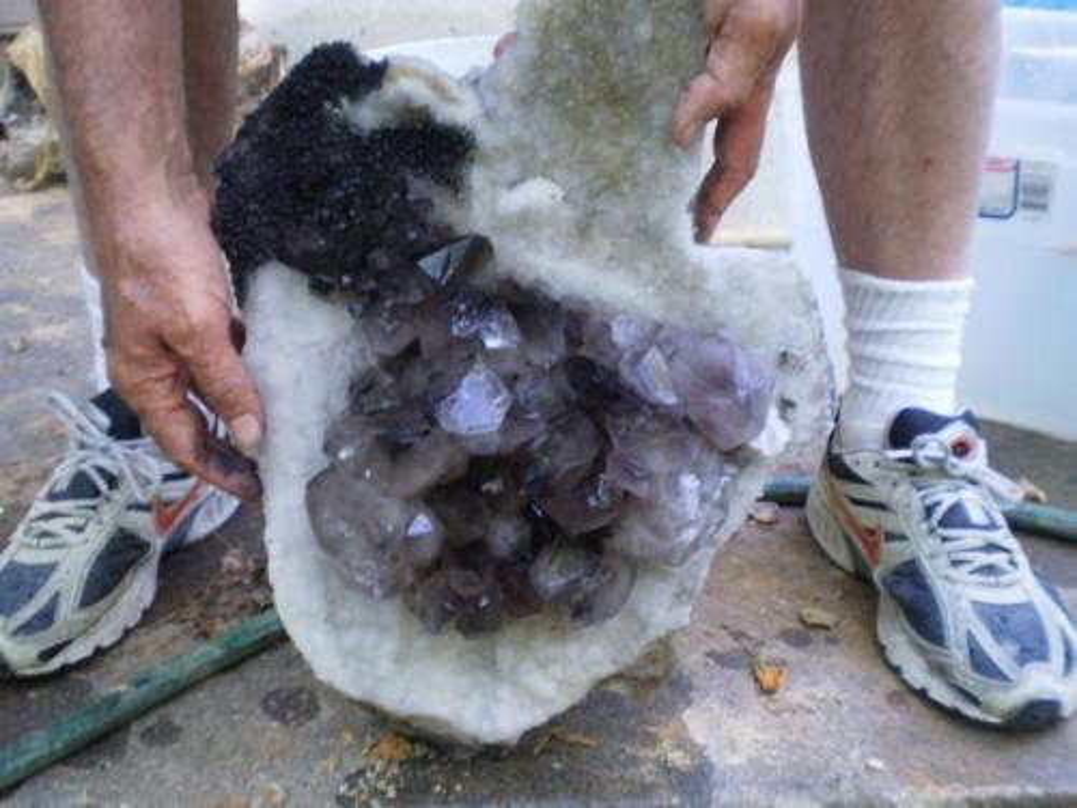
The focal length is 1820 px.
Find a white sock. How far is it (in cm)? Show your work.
Location: (899, 352)
Edge pixels: (864, 447), (922, 281)
Span in pixels = √((922 - 864)² + (447 - 281)²) = 176 px
Physical span ≈ 11.6 cm
Distance from the camera = focal length · physical span / span in pixels = 1820 · 11.6 / 176 = 120.0 cm
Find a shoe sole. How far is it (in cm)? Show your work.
Location: (901, 641)
Edge pixels: (806, 505), (1015, 729)
Span in pixels = √((1015 - 806)² + (729 - 505)²) = 306 px
Physical span ≈ 19.0 cm
Distance from the camera = focal length · physical span / span in pixels = 1820 · 19.0 / 306 = 113.0 cm
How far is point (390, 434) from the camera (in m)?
0.890
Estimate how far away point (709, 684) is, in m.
1.110
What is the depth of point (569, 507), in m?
0.897
